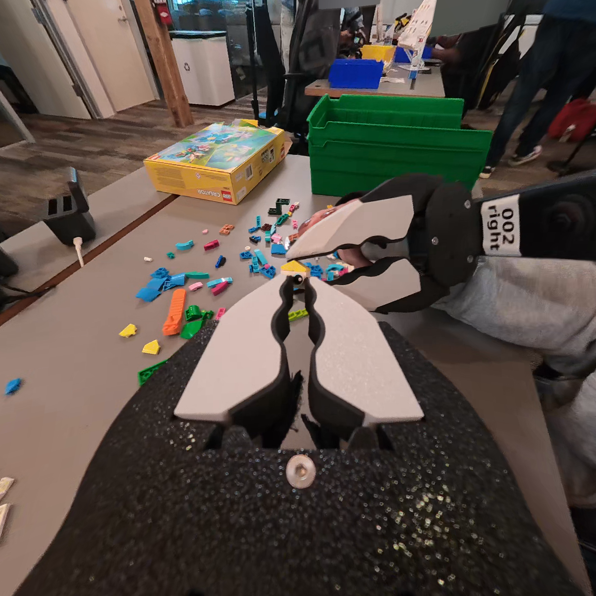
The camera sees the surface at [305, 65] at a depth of 1.519 m.
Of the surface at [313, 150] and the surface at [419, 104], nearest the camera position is the surface at [313, 150].
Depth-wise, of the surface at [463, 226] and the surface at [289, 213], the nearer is the surface at [463, 226].
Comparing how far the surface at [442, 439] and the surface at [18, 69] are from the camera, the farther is the surface at [18, 69].
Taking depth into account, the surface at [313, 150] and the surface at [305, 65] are 1.579 m apart.
